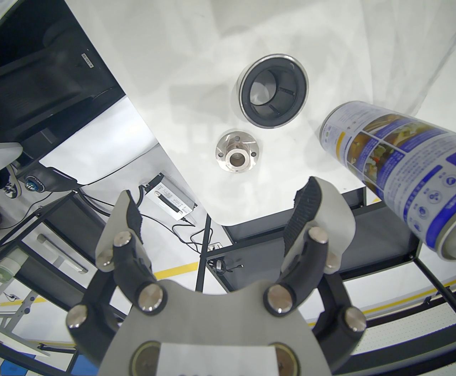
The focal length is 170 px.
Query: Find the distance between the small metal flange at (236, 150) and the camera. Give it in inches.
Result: approximately 7.9 in
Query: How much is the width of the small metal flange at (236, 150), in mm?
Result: approximately 56 mm
